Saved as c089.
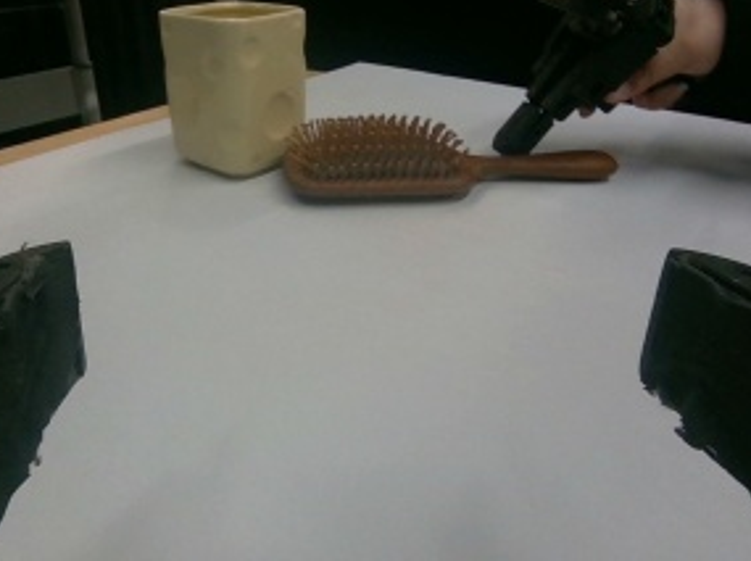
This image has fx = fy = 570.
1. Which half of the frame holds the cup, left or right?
Left
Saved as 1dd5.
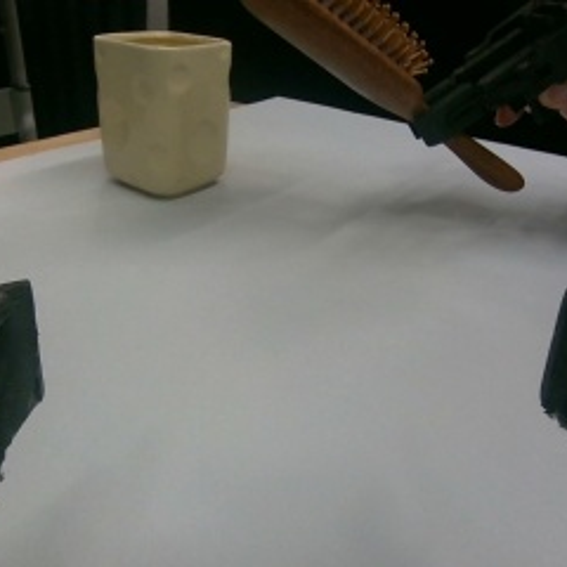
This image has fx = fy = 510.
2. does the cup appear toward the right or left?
Left
